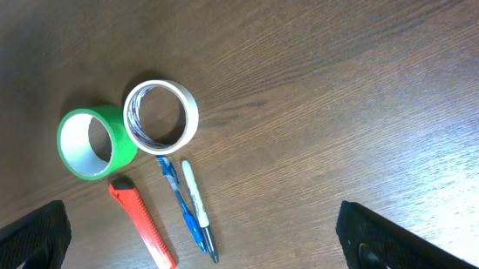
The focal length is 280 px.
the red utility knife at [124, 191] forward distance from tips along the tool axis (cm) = 22.6
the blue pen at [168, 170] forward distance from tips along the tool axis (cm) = 22.5
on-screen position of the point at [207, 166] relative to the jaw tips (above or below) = above
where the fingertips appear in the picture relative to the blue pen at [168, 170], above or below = below
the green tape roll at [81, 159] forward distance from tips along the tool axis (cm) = 24.2
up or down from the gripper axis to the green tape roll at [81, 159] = down
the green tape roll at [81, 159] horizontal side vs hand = left
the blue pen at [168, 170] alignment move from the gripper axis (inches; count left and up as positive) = 1.9, -5.8
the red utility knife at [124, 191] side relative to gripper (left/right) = left
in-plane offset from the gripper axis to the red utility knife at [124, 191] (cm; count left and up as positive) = 11.1, -18.3
